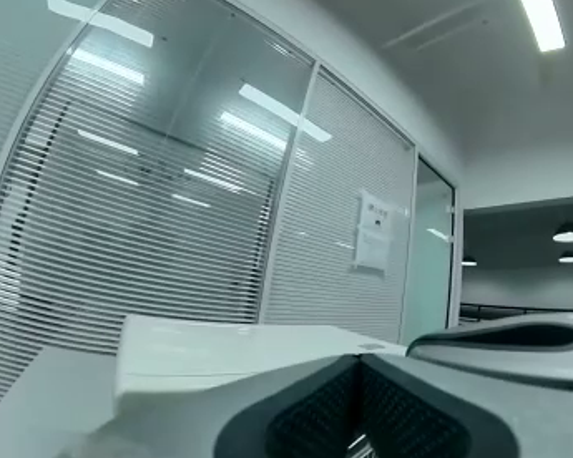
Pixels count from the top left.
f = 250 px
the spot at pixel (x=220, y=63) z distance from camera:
104 cm
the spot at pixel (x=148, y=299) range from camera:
87 cm
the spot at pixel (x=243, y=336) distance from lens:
40 cm
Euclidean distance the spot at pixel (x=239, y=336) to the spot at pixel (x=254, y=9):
152 cm
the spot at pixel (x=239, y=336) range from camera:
39 cm
